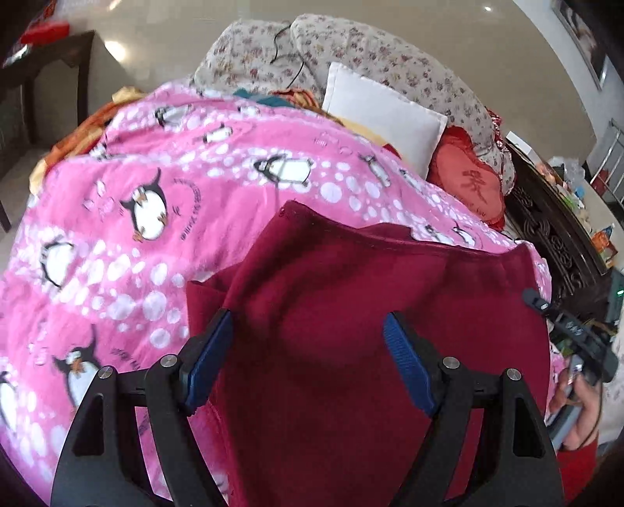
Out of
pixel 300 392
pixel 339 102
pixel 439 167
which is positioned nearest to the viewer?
pixel 300 392

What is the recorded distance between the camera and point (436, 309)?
0.170 meters

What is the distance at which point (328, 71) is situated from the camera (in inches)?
22.48

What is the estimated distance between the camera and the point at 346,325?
0.139 m

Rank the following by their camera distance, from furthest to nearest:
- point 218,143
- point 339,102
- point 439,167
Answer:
1. point 439,167
2. point 339,102
3. point 218,143

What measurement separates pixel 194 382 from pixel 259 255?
77 millimetres

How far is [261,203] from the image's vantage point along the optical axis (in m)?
0.164

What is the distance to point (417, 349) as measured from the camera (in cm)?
8.0

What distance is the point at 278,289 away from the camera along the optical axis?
131 millimetres

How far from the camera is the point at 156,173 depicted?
156mm

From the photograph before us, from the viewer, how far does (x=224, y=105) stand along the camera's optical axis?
1.023 ft

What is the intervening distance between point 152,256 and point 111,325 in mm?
57

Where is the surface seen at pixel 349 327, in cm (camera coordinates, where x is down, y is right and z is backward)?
(4.3, 2.4, -13.9)

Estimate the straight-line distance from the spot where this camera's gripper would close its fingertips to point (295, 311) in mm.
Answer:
9

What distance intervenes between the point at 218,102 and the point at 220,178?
251mm

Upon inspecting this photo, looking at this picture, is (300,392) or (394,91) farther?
(394,91)

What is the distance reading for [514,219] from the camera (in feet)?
2.997

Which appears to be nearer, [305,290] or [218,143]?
[305,290]

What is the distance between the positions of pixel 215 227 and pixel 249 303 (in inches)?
2.31

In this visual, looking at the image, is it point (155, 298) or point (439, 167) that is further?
point (439, 167)

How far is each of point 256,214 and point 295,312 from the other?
0.071 m

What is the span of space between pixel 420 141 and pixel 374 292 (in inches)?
25.52

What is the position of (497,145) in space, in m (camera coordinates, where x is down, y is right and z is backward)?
(-0.487, 0.835, -0.733)

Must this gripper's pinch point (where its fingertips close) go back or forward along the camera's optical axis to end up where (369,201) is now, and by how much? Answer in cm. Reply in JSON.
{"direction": "forward", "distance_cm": 8.2}

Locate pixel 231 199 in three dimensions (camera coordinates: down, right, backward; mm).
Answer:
(-39, -54, -161)

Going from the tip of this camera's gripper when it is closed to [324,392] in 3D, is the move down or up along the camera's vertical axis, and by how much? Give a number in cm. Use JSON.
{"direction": "down", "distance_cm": 4.4}

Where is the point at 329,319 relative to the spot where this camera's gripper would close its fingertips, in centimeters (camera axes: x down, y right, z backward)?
(0.3, 1.2, -0.7)
